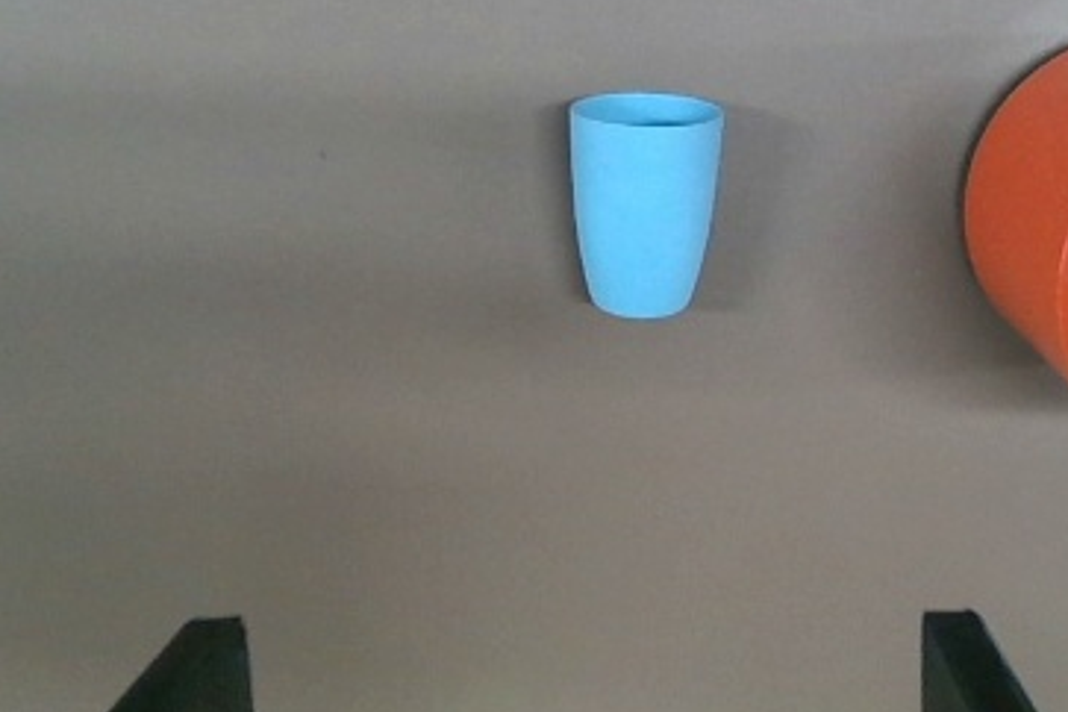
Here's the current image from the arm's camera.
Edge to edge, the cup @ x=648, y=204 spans 2.9in.
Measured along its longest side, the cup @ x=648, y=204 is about 4.8in.
